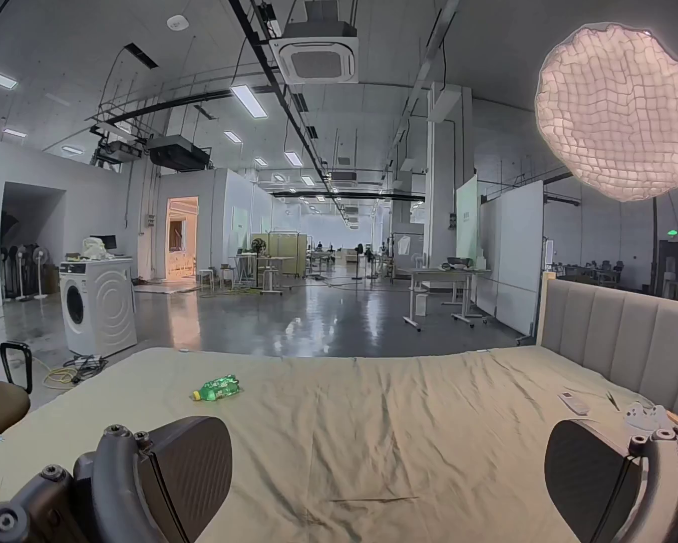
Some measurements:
Input: Between point column 287, row 300 and point column 546, row 302, what's the distance?
A) 195 centimeters B) 297 centimeters C) 453 centimeters
Output: C)
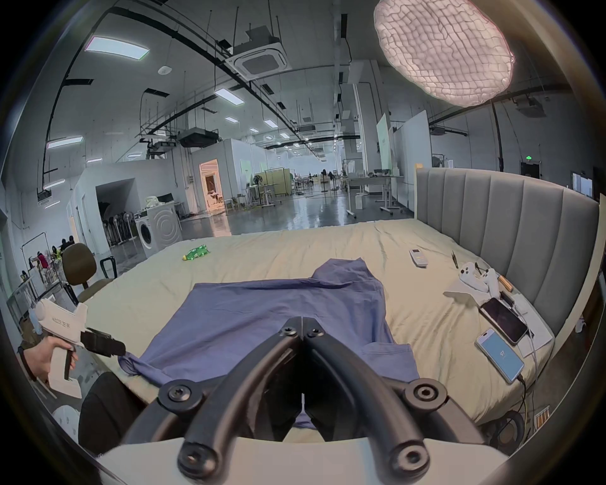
Input: Between point column 163, row 323 and point column 254, row 107, what's the distance?
A) 181 centimeters B) 386 centimeters C) 823 centimeters
Output: C)
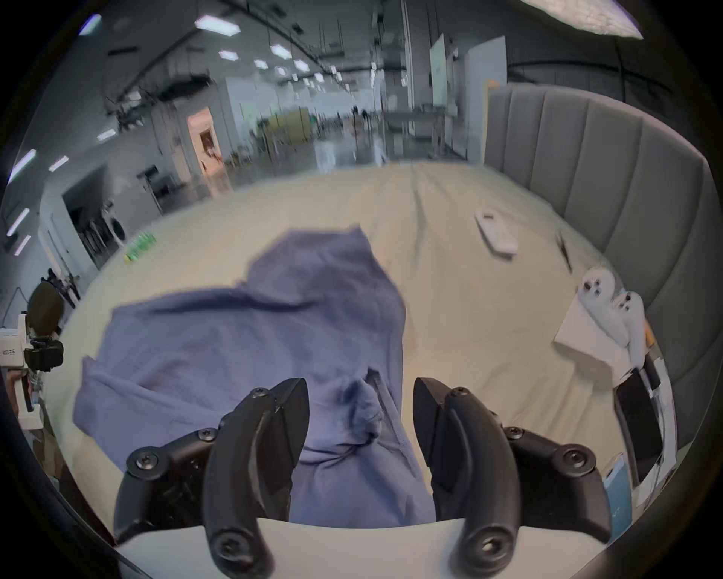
Input: Between point column 449, row 376 and point column 508, row 133, what's the distance?
A) 77 centimeters B) 114 centimeters
Output: A)
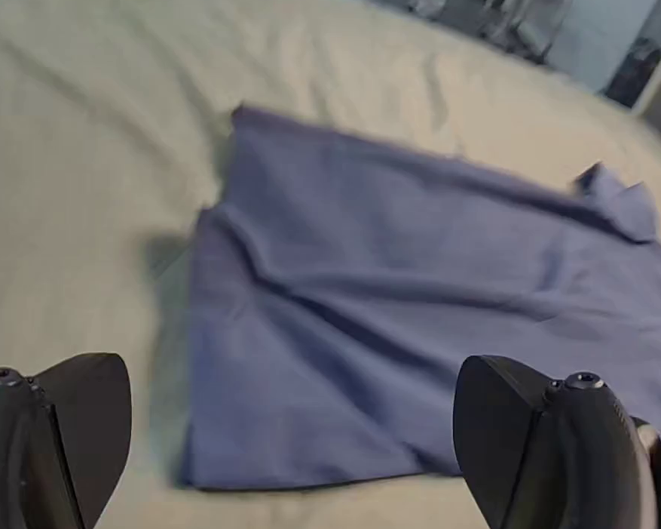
Input: Between point column 151, row 321 and point column 445, row 10, what's the distance?
A) 399 centimeters B) 233 centimeters C) 136 centimeters
Output: A)
